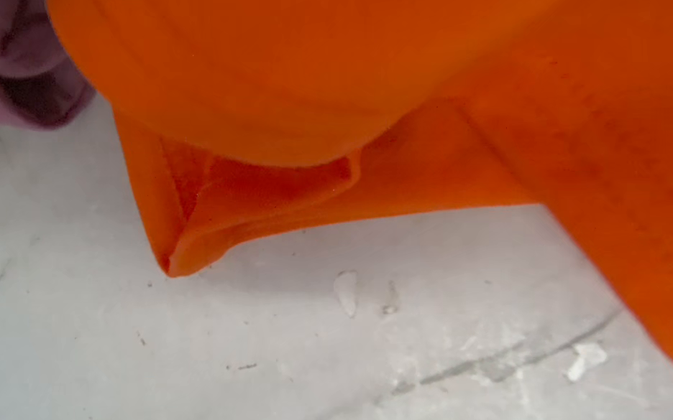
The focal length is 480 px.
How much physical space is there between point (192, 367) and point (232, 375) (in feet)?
0.04

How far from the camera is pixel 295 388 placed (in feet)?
0.44

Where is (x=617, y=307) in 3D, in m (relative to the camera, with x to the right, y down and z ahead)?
(0.060, 0.021, 0.119)

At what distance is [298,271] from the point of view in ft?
0.41

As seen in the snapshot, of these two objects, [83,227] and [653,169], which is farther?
[83,227]

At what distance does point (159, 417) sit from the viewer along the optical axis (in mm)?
143

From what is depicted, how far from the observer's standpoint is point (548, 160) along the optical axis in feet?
0.36

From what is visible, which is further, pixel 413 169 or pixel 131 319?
pixel 131 319

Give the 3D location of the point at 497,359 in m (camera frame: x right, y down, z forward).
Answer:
(0.037, 0.034, 0.125)

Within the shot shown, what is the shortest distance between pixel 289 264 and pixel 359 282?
18mm

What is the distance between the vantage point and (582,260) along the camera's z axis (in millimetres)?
117

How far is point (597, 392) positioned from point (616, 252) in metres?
0.03

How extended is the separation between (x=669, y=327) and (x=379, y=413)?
67 millimetres

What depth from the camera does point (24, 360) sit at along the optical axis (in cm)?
14.5

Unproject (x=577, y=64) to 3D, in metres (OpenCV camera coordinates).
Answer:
(0.045, -0.026, 0.106)

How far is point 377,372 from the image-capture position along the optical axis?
0.426 ft

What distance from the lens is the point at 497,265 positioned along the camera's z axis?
11.9cm

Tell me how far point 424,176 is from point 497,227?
20 mm

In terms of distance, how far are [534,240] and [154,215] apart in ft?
0.28

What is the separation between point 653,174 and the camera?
4.31 inches
